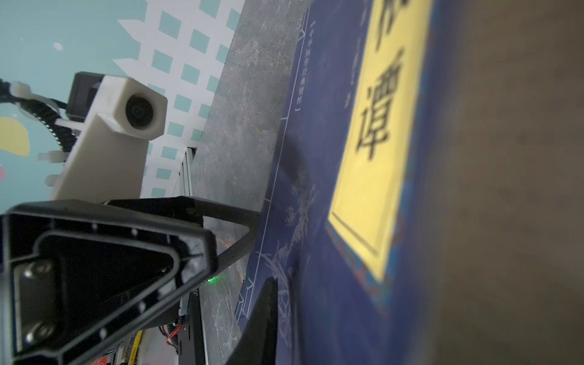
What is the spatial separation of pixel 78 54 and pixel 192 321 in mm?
427

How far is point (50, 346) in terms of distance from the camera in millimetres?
73

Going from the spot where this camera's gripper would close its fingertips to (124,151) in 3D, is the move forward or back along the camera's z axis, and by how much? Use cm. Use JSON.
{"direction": "forward", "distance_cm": 3.8}

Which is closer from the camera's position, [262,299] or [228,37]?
[262,299]

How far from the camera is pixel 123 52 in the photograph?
354mm

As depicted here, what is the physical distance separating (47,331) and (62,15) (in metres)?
0.436

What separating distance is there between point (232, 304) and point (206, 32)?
425 mm

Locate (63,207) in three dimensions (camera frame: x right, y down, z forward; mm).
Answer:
(-89, 12, 81)

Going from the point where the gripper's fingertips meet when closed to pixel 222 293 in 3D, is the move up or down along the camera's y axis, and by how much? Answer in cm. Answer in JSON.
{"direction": "down", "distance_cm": 6.5}

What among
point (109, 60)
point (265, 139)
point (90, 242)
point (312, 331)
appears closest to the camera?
point (312, 331)

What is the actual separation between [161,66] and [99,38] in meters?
0.090

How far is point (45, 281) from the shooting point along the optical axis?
0.259 feet

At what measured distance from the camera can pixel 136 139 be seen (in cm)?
13.7

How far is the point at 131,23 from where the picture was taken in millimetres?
338

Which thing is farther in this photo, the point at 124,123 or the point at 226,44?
the point at 226,44

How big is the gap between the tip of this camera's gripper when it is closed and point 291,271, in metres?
0.009

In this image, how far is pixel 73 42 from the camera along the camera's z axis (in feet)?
1.063

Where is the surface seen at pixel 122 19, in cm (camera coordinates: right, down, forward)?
(-26.7, -23.7, 33.1)

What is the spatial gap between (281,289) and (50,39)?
48.5 centimetres

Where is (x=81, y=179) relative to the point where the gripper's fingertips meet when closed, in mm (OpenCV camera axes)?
(-116, -48, 22)

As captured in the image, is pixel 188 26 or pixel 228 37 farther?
pixel 228 37

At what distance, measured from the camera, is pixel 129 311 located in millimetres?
77

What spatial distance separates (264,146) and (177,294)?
13.4cm

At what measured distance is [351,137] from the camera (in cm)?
6.2

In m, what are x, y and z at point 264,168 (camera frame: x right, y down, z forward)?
(-0.020, -0.005, 0.182)

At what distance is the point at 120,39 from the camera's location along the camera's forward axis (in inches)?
13.50

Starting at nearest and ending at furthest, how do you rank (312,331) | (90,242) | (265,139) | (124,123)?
(312,331) < (90,242) < (124,123) < (265,139)
